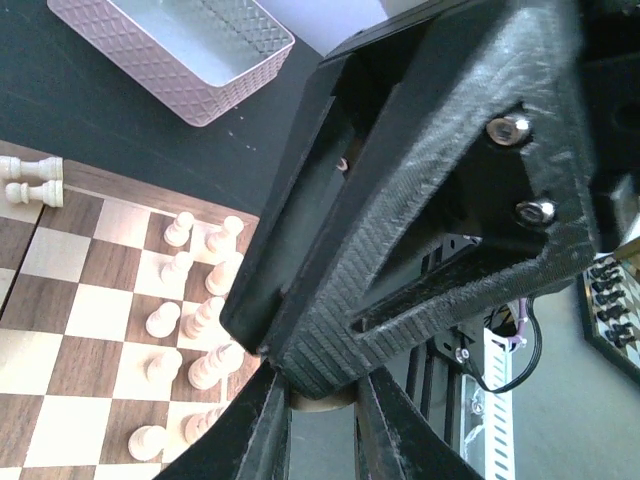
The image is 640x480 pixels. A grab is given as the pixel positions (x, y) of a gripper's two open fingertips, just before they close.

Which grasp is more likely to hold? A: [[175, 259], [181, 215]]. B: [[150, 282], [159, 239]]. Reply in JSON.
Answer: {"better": "A", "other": "finger_hits_object"}

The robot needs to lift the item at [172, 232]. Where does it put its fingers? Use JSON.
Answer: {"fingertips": [[156, 229], [195, 241]]}

